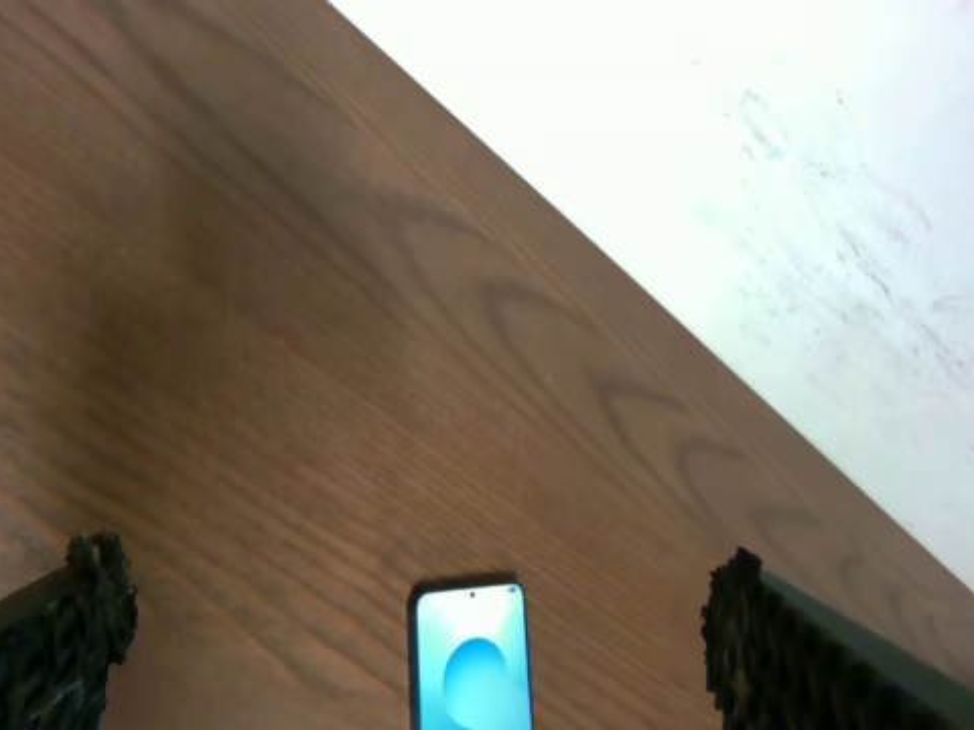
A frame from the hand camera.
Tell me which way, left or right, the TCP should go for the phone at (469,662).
Right.

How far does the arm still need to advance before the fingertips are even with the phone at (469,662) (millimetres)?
176 millimetres.

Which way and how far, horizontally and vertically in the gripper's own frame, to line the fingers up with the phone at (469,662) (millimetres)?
28 millimetres to the right / 225 millimetres down.

